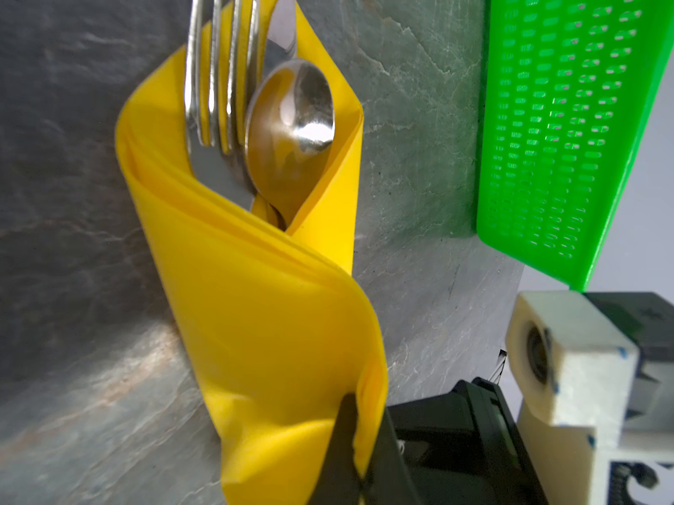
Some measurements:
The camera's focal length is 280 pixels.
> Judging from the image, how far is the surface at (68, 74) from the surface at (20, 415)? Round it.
3in
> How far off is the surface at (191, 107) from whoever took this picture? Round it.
3in
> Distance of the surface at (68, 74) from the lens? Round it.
3in
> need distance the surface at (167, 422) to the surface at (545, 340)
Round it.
5in
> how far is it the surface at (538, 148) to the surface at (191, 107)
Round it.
8in
